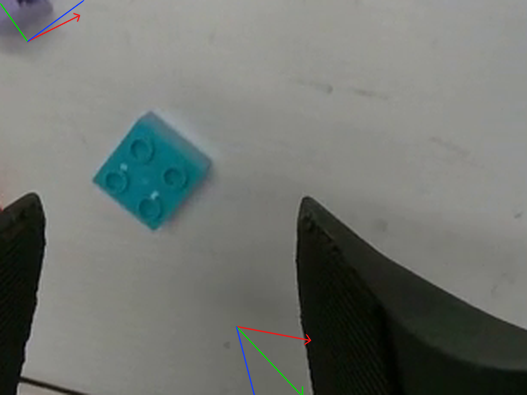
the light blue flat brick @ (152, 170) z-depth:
0.251 metres
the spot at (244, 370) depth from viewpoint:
0.293 metres
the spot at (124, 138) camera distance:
0.267 metres
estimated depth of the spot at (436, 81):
0.254 metres
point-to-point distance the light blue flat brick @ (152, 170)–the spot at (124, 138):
0.026 metres
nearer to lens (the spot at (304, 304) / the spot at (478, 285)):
the spot at (304, 304)
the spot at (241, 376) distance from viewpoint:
0.294 metres
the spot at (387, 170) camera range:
0.264 metres
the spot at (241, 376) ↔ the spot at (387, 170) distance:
0.108 metres
